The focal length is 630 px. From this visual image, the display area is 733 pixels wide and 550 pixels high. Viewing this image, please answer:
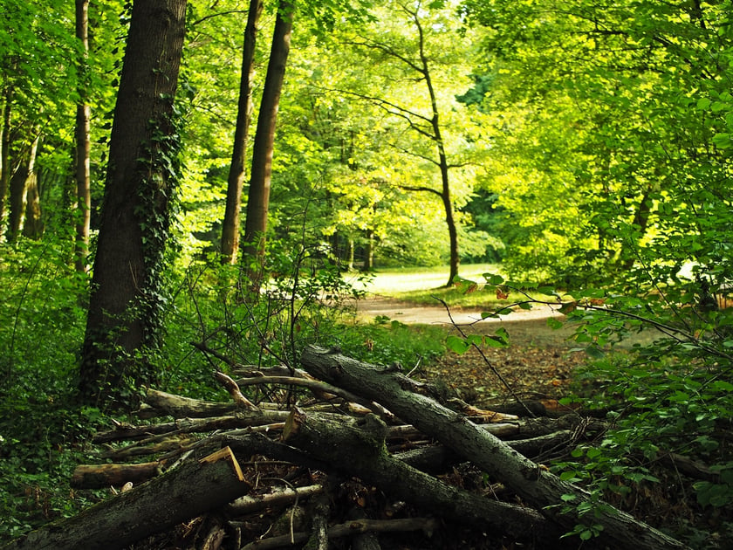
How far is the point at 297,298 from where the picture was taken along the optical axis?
862cm

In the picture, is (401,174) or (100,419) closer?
(100,419)

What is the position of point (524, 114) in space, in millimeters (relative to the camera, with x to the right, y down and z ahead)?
(5966, -6066, 23734)

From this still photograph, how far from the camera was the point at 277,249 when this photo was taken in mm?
10156

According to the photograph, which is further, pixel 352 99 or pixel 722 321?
pixel 352 99

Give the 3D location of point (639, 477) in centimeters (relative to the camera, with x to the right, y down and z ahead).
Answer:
(142, 106, 326)

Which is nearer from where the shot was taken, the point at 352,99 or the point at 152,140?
the point at 152,140

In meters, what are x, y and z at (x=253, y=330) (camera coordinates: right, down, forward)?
(-1.56, 0.76, 8.64)

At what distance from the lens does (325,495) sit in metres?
4.04

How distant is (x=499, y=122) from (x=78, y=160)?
50.4 feet

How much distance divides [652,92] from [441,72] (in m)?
18.5

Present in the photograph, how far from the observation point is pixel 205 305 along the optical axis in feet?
33.7

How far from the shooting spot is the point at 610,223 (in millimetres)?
5527

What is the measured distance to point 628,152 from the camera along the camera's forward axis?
21.2ft

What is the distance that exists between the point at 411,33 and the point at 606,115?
56.2 feet

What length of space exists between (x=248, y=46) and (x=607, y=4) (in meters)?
8.13

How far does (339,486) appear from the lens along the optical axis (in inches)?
164

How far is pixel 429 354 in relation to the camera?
37.9 feet

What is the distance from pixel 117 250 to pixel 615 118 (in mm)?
6460

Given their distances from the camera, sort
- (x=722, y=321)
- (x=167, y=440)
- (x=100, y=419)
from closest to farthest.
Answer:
1. (x=722, y=321)
2. (x=167, y=440)
3. (x=100, y=419)

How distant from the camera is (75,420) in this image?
20.9 ft

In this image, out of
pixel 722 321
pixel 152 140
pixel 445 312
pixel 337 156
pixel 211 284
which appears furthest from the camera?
pixel 337 156

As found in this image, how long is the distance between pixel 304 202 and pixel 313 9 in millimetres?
17502
